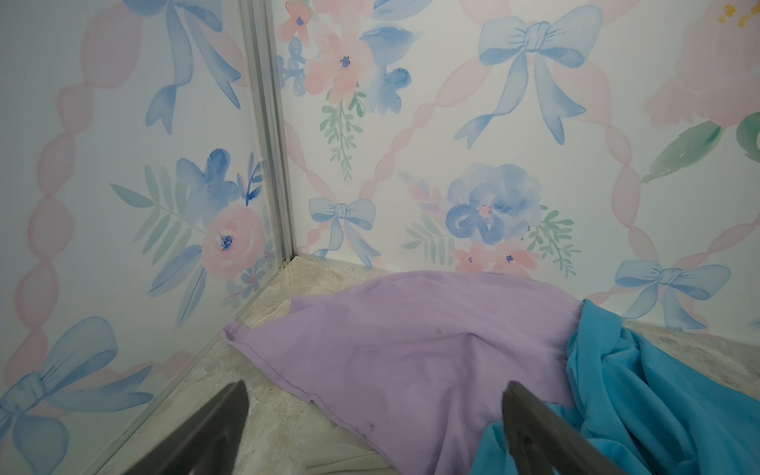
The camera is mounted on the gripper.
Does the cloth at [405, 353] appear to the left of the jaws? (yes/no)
no

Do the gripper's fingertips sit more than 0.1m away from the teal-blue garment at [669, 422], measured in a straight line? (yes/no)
yes

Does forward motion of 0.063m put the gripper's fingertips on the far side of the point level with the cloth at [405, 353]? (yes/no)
no

